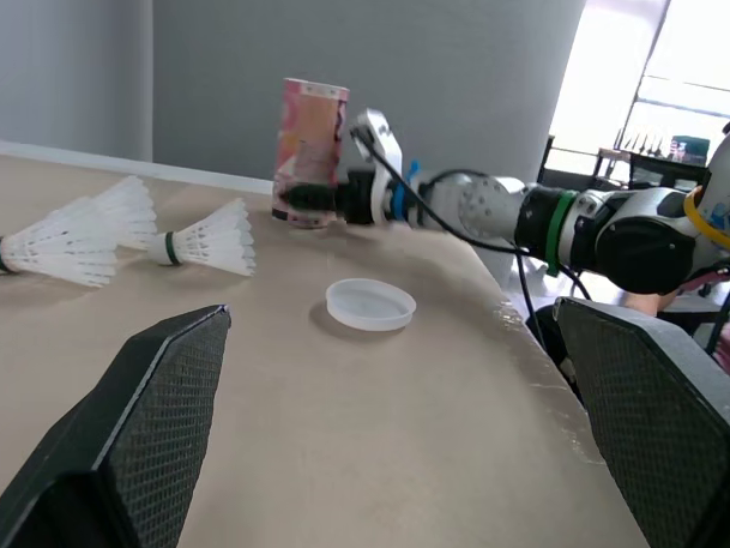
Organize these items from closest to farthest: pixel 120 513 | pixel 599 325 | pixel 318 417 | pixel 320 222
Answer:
pixel 120 513 → pixel 599 325 → pixel 318 417 → pixel 320 222

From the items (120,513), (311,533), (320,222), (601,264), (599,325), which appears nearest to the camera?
(120,513)

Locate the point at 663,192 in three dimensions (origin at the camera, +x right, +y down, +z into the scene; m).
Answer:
(0.228, -0.062, 0.356)

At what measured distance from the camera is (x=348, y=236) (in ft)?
1.668

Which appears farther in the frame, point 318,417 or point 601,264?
point 601,264

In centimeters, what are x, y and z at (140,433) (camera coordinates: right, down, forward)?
(-3.0, 2.1, 6.3)

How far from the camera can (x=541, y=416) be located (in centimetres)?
26.3

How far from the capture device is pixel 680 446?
2.52 inches

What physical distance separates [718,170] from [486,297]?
0.616 ft

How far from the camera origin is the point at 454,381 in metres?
0.283

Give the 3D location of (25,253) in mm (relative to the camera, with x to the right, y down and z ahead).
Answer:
(-218, -13, 300)

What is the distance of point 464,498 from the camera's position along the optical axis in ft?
0.648

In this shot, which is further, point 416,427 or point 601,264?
point 601,264

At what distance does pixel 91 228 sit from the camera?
337 mm

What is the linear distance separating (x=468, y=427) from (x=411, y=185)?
286 millimetres

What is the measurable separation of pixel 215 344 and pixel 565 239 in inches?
13.85

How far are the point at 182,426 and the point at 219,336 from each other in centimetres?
2.5

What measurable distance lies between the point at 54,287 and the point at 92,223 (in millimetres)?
56

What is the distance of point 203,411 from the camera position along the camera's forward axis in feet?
0.276

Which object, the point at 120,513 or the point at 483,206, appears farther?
the point at 483,206

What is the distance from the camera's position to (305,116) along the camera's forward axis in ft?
1.608

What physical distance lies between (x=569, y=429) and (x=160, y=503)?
0.793ft

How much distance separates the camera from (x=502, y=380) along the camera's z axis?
11.50 inches
